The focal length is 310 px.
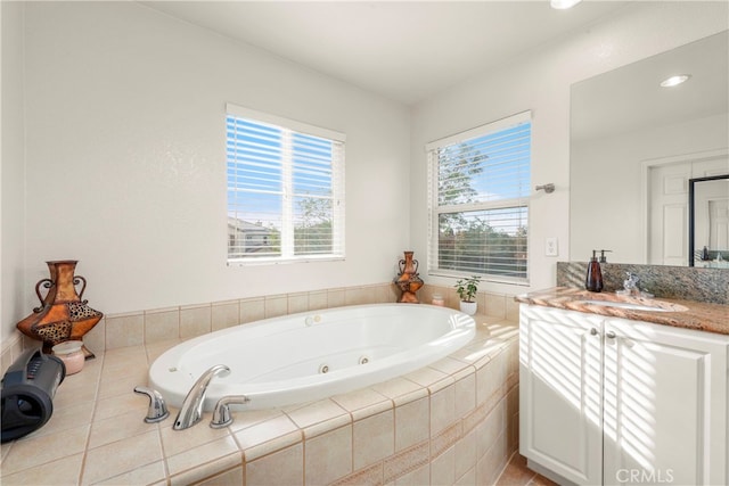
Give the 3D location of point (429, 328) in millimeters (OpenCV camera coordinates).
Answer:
(514, 670, 2420)

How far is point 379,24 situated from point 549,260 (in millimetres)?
1885

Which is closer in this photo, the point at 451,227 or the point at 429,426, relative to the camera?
the point at 429,426

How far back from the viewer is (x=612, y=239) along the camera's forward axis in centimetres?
184

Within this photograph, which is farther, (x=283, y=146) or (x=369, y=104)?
(x=369, y=104)

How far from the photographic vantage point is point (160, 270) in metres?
1.84

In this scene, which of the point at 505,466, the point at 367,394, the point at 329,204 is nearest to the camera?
the point at 367,394

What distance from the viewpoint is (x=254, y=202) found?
7.25 feet

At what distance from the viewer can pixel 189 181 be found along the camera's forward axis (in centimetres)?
192

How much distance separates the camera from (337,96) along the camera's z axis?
8.55 ft

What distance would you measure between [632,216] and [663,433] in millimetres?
1105

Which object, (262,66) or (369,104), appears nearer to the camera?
(262,66)

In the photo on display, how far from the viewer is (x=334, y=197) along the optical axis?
8.60ft

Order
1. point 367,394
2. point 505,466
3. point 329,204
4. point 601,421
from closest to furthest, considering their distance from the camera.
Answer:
1. point 367,394
2. point 601,421
3. point 505,466
4. point 329,204

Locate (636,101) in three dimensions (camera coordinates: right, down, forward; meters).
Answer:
(1.57, -0.81, 1.78)

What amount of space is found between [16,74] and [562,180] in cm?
297

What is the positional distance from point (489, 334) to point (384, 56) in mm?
2068

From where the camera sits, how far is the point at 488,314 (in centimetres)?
241

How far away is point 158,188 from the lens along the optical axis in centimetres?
182

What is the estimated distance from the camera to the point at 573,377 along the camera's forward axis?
4.89 feet

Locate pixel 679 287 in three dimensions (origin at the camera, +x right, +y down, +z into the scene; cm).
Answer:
(164, 23, 161)

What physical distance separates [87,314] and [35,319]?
17 centimetres

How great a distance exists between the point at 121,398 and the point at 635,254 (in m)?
2.59
